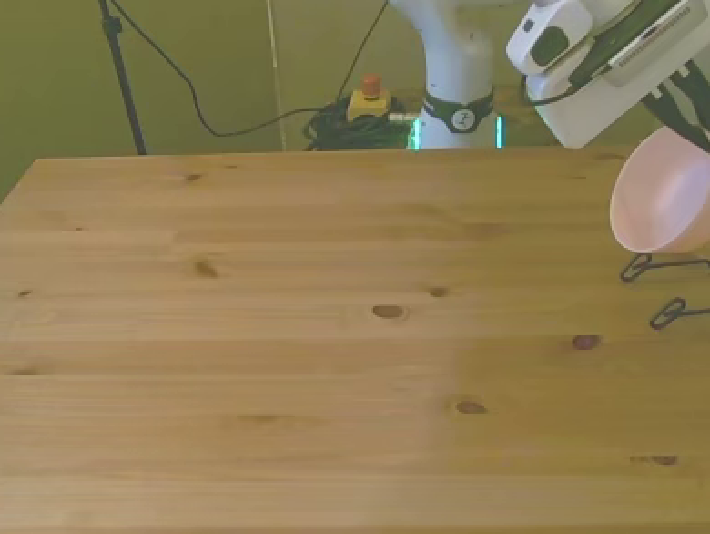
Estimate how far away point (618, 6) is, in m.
0.547
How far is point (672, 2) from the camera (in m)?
0.574
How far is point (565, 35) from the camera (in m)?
0.565
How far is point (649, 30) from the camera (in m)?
0.582
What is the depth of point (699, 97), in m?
0.607
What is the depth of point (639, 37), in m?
0.584
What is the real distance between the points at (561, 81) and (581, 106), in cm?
2.9
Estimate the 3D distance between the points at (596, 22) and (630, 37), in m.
0.047
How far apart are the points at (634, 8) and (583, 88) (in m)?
0.073
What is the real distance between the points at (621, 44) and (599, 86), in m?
0.037
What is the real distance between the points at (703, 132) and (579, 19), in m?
0.162
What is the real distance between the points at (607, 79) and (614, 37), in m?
0.037
